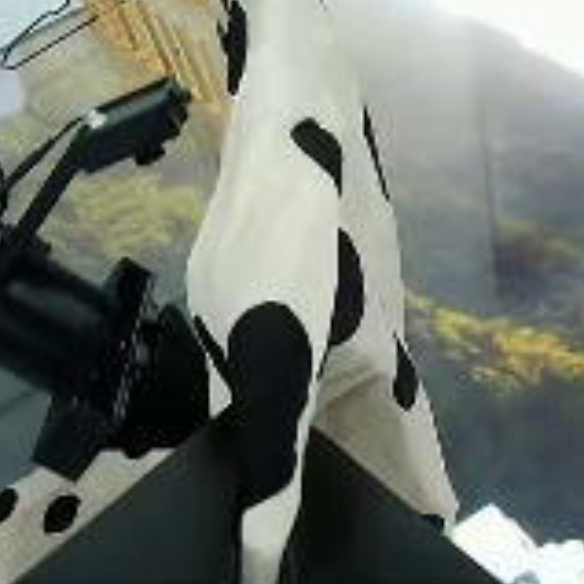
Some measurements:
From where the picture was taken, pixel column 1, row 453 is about 59 cm away.
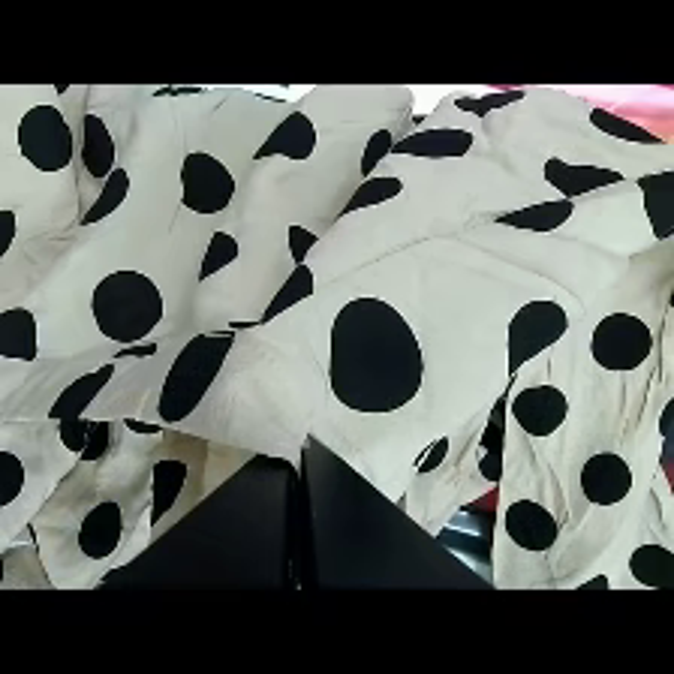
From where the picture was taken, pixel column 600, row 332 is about 35 cm away.
